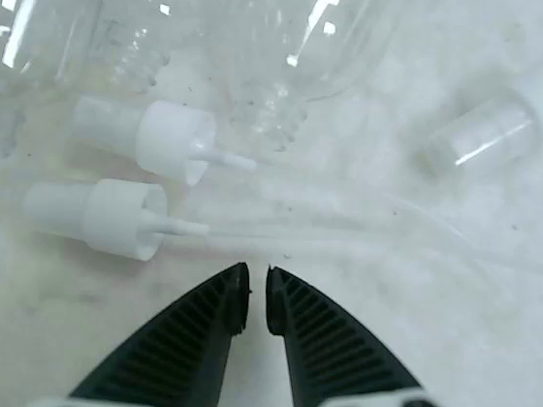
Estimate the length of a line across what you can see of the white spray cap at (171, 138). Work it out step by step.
Real size ≈ 5.7 cm
Edge pixels: (76, 108), (255, 166)
Size in pixels = √((255 - 76)² + (166 - 108)²) = 188 px
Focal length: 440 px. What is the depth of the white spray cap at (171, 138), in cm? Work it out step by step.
Distance = focal length · real size / size in pixels = 440 · 5.7 / 188 = 13.3 cm
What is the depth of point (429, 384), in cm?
13.4
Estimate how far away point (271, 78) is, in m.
0.15
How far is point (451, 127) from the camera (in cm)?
13.1
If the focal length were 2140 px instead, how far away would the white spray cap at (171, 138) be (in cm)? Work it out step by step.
Distance = focal length · real size / size in pixels = 2140 · 5.7 / 188 = 64.9 cm
